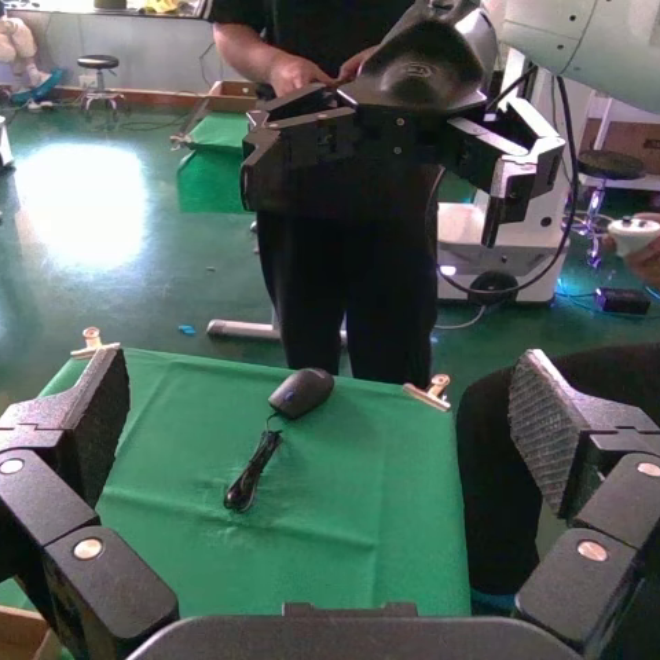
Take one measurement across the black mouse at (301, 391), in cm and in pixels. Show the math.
True size: about 8.7 cm
Endpoints: (277, 410), (326, 373)
Size in the image = sqrt((326 - 277)^2 + (410 - 373)^2) = 61 px
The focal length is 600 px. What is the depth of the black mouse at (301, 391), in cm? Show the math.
Depth = focal length * true size / size in the image = 600 * 8.7 / 61 = 85.6 cm
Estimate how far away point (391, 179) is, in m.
1.000
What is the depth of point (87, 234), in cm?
306.3
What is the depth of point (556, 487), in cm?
12.9
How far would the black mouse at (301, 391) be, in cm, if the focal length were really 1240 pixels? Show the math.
Depth = focal length * true size / size in the image = 1240 * 8.7 / 61 = 176.9 cm
